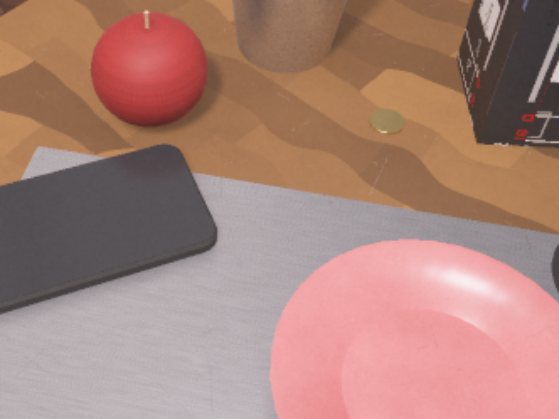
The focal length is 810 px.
Estimate the camera's range to the phone near (46, 238). Answer in a sentence.
I'd say 40.1 cm.
I'm trying to tell which is farther from the camera, the point at (452, 371) or the coin near (386, 121). Answer in a sentence.
The coin near (386, 121) is the more distant one.
Can you tell how far the point at (477, 51) is from the camera? Answer in a sentence.
I'd estimate 47.8 cm.
What's the range from the camera to the point at (172, 137)? Answer in a sentence.
The depth is 46.3 cm.
distance camera the point at (5, 408)
Answer in a sentence.
I'd say 35.3 cm.
the point at (497, 47) further than 30 cm from cam
(yes/no)
Yes.
How far apart are the phone near (46, 238) and the coin near (386, 121) in real space, point to point? Tell me briefly.
About 20.8 cm.
